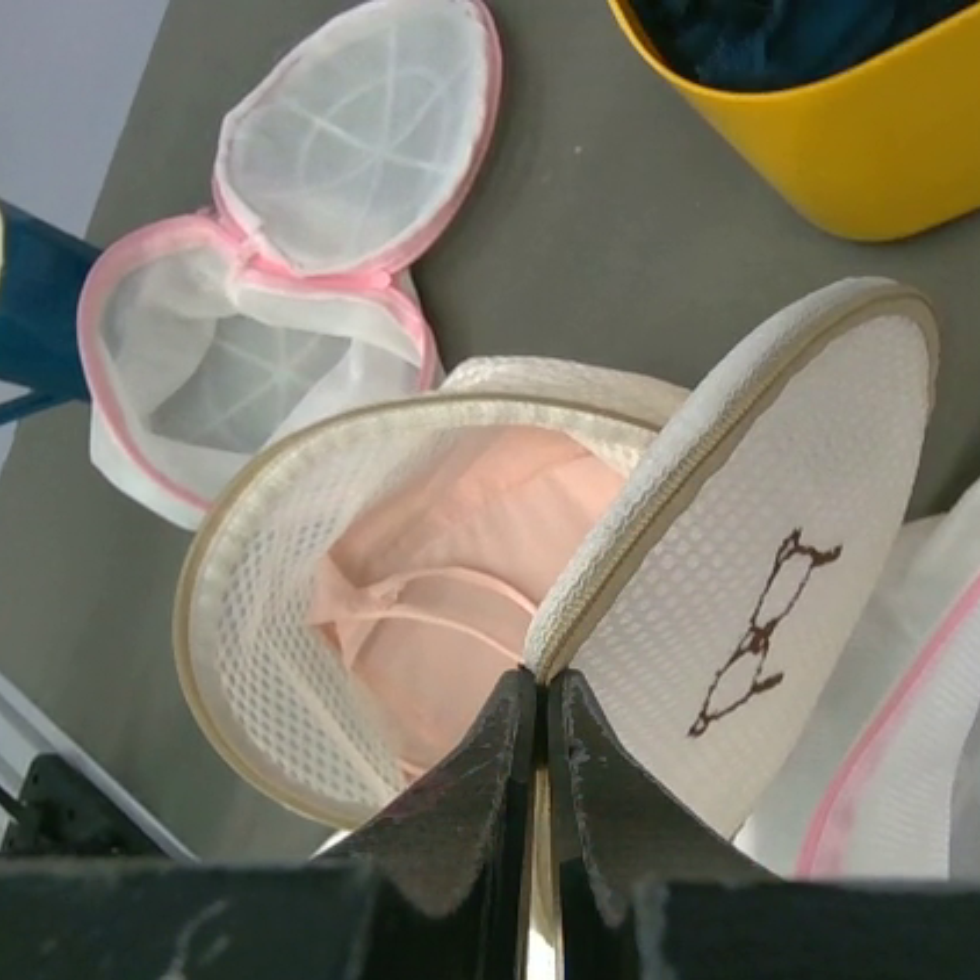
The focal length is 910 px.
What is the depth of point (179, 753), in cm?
47.4
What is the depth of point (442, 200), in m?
0.396
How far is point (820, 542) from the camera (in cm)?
18.6
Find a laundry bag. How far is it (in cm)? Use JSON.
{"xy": [261, 314], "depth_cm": 43.2}
